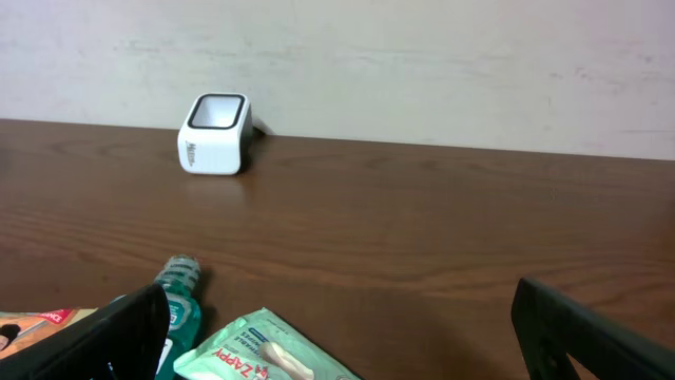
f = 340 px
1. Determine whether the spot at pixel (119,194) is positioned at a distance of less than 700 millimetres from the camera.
yes
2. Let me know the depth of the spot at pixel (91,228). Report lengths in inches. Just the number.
15.2
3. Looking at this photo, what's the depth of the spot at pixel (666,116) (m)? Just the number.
0.525
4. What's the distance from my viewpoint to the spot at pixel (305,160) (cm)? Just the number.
54.3
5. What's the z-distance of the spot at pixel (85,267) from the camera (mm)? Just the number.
333
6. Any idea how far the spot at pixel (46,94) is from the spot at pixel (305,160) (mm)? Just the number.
512
